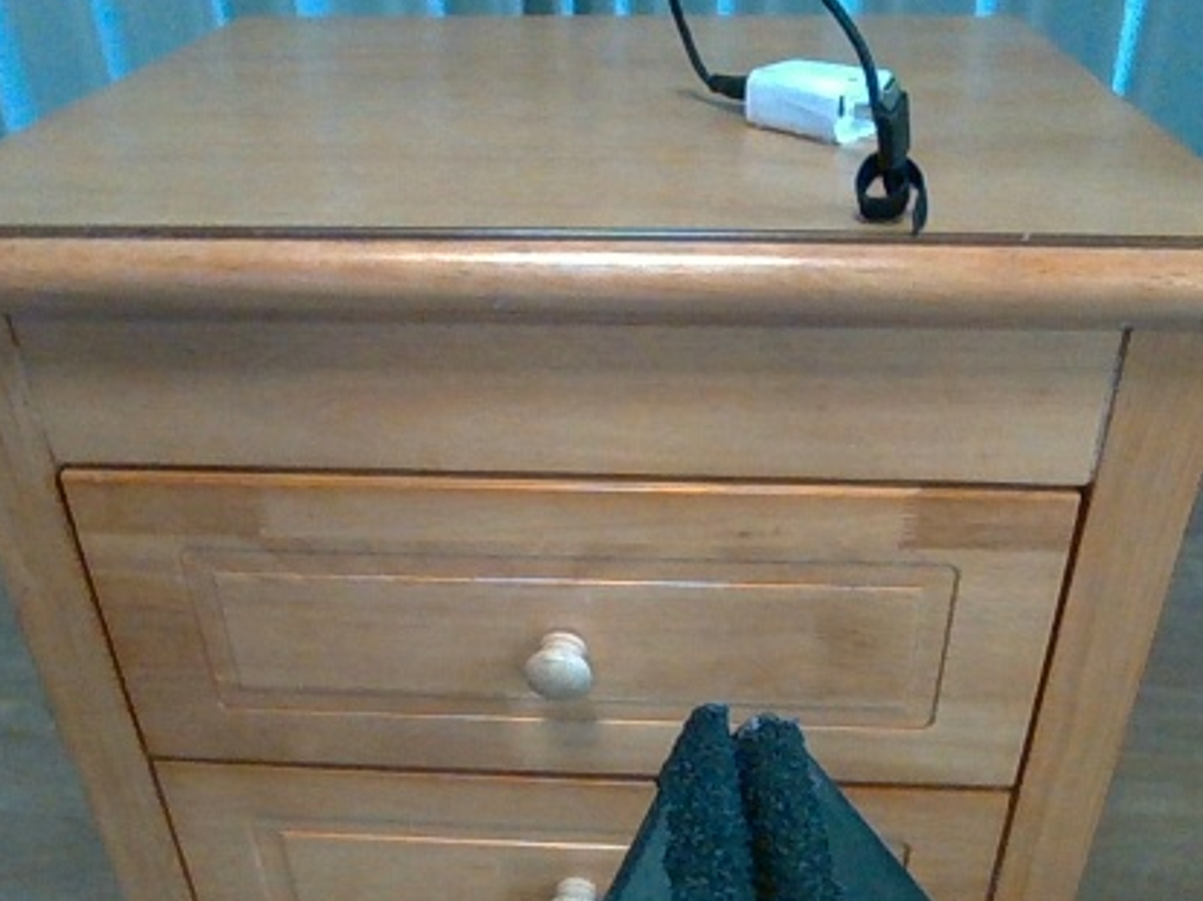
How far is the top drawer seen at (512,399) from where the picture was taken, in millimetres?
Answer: From where the picture was taken, the top drawer seen at (512,399) is about 393 mm away.
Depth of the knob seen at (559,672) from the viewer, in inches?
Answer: The estimated depth of the knob seen at (559,672) from the camera is 17.0 in.
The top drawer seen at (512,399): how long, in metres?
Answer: The length of the top drawer seen at (512,399) is about 0.369 m.
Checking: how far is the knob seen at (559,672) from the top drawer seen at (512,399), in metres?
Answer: The knob seen at (559,672) and the top drawer seen at (512,399) are 0.107 m apart.
